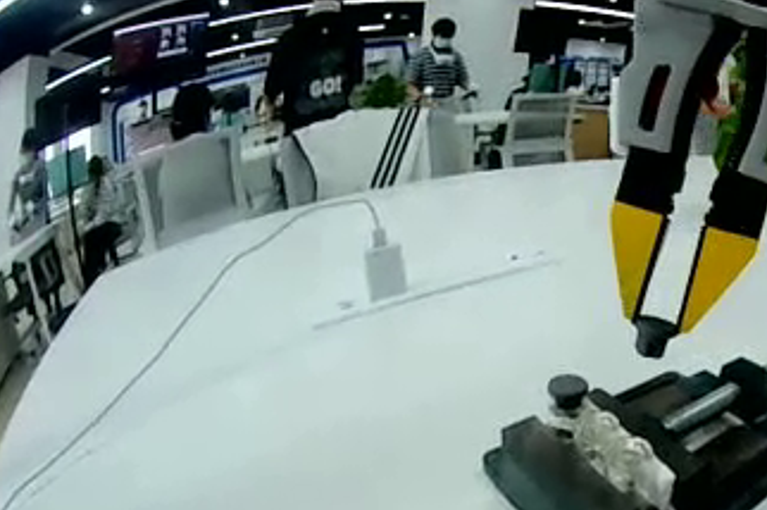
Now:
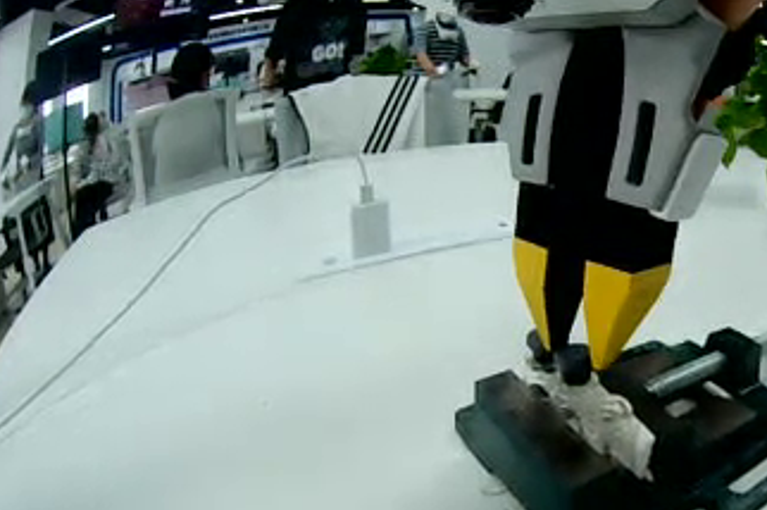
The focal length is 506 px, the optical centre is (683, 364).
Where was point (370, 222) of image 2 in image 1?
[384, 265]
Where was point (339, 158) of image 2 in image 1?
[349, 194]
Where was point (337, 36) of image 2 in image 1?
[333, 71]
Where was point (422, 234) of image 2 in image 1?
[438, 272]
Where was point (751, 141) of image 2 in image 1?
hidden
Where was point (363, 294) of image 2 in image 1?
[382, 337]
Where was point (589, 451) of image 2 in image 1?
[613, 491]
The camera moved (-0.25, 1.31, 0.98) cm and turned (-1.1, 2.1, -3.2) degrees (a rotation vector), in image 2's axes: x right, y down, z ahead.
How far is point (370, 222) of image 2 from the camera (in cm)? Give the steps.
In image 1: (384, 265)
Lens distortion: too large to triangulate
Estimated depth ≈ 38.1 cm
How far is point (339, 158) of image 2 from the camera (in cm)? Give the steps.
In image 1: (349, 194)
Lens distortion: too large to triangulate
Estimated depth ≈ 79.0 cm
